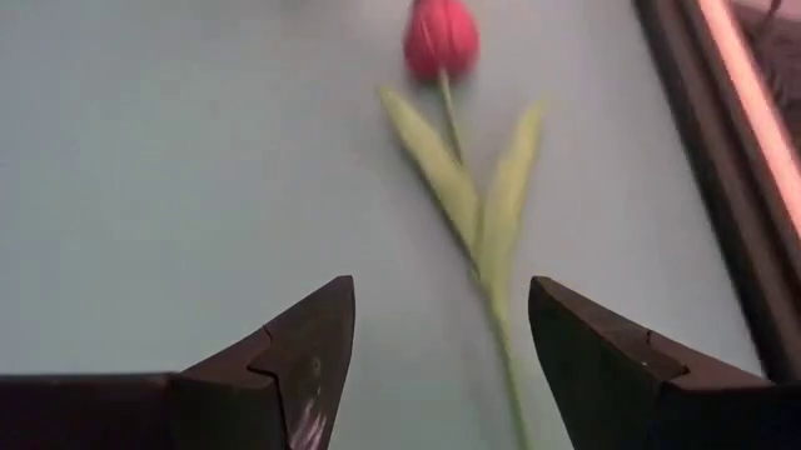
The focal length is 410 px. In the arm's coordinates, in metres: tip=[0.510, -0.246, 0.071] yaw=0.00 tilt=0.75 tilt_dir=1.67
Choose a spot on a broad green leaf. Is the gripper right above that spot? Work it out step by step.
Broad green leaf: at (446, 174)
Where the gripper would land: (446, 328)
Offset right in the picture ≈ 0.002 m
Offset up in the picture ≈ 0.066 m
Picture right, in the arm's axes = (cos(yaw), sin(yaw)) = (cos(0.00), sin(0.00)) = (1.000, 0.000)
Picture up, in the arm's axes = (-sin(yaw), cos(yaw)) = (0.000, 1.000)
Move = offset right * picture right + offset up * picture up = 0.002 * (1.000, 0.000) + 0.066 * (0.000, 1.000) = (0.002, 0.066) m
New position = tip + move = (0.510, -0.246) + (0.002, 0.066) = (0.512, -0.180) m
Distance to move = sqrt(0.002^2 + 0.066^2) = 0.066 m
Lined up (within 0.02 m)? 0.066 >= 0.02, so no
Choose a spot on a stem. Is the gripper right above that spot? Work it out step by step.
Stem: at (443, 74)
Where the gripper would land: (446, 328)
Offset right in the picture ≈ 0.002 m
Offset up in the picture ≈ 0.119 m
Picture right, in the arm's axes = (cos(yaw), sin(yaw)) = (cos(0.00), sin(0.00)) = (1.000, 0.000)
Picture up, in the arm's axes = (-sin(yaw), cos(yaw)) = (0.000, 1.000)
Move = offset right * picture right + offset up * picture up = 0.002 * (1.000, 0.000) + 0.119 * (0.000, 1.000) = (0.002, 0.119) m
New position = tip + move = (0.510, -0.246) + (0.002, 0.119) = (0.512, -0.127) m
Distance to move = sqrt(0.002^2 + 0.119^2) = 0.119 m
Lined up (within 0.02 m)? 0.119 >= 0.02, so no
